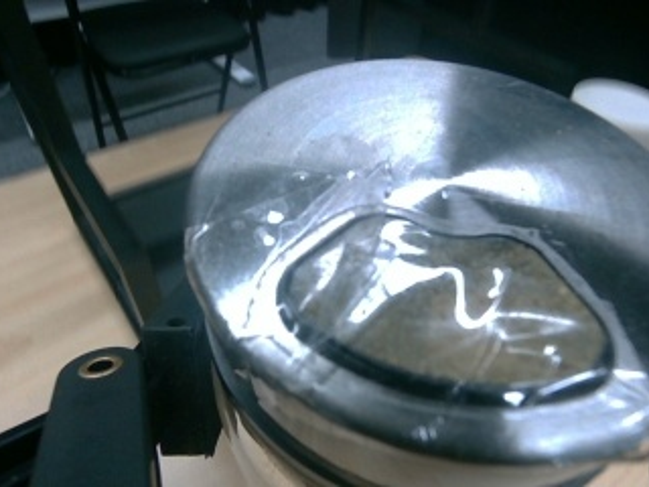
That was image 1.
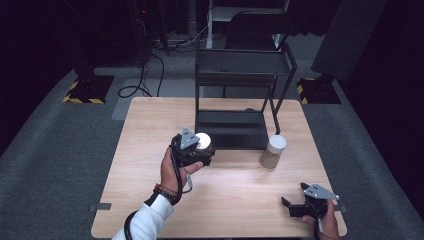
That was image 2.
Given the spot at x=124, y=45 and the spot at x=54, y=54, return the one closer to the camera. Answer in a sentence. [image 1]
Of the spot at x=124, y=45 and the spot at x=54, y=54, the shallower in depth is the spot at x=124, y=45.
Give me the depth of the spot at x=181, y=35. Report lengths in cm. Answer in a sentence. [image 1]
The distance from the camera to the spot at x=181, y=35 is 110.1 centimeters.
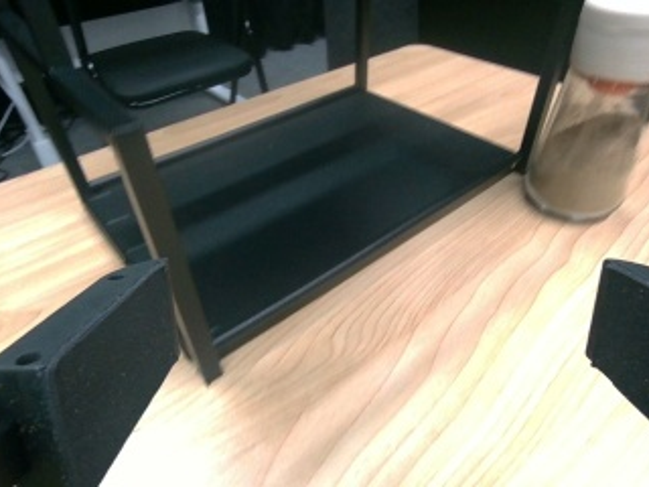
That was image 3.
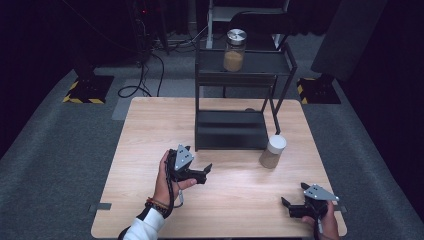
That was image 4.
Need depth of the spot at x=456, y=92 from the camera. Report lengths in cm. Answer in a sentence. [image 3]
As far as I can tell, the spot at x=456, y=92 is 41.1 centimeters from the camera.
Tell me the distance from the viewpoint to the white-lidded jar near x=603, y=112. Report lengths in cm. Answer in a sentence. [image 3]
The z-distance from the camera to the white-lidded jar near x=603, y=112 is 20.7 centimeters.
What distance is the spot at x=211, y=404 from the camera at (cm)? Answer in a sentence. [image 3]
The spot at x=211, y=404 has a depth from the camera of 17.0 centimeters.
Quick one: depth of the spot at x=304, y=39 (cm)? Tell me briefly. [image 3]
The depth of the spot at x=304, y=39 is 246.1 centimeters.
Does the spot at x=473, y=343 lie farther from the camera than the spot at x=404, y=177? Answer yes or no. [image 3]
No
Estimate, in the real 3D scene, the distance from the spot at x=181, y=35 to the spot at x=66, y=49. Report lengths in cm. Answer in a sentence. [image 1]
Measured in 3D, the distance from the spot at x=181, y=35 to the spot at x=66, y=49 is 107.5 centimeters.
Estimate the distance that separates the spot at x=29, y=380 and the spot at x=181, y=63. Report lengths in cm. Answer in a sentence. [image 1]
The distance of the spot at x=29, y=380 from the spot at x=181, y=63 is about 98.7 centimeters.
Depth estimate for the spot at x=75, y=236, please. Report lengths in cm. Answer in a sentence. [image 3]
The distance between the lens and the spot at x=75, y=236 is 26.0 centimeters.
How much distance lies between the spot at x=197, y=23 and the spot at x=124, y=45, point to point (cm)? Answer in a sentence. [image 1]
The spot at x=197, y=23 and the spot at x=124, y=45 sit about 21.0 centimeters from each other.
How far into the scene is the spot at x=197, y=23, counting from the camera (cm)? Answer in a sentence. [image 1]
The spot at x=197, y=23 lies at roughly 116.1 centimeters from the camera.
